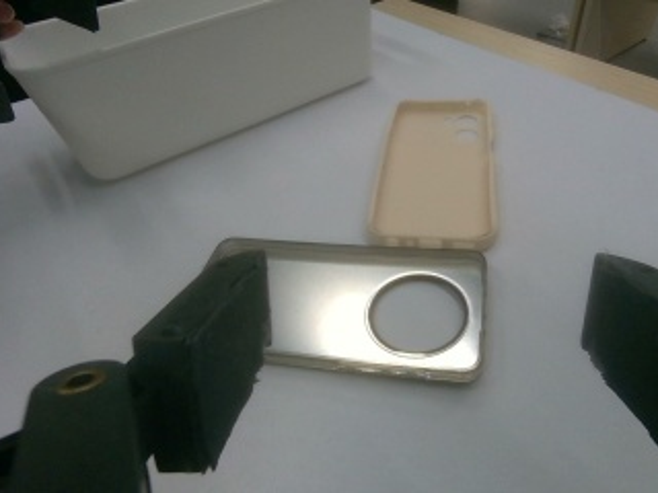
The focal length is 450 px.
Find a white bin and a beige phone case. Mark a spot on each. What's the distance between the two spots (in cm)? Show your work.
White bin: at (194, 66), depth ~ 32.7 cm
Beige phone case: at (432, 200), depth ~ 30.8 cm
Offset in the image plane ~ 20.0 cm
Depth offset = 32.7 - 30.8 = 1.9 cm
Distance = sqrt(offset in the image plane**2 + depth offset**2) = sqrt(20.0**2 + 1.9**2) = 20.1 cm
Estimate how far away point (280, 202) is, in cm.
31.8
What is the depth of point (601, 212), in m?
0.289
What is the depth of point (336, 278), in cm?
26.6
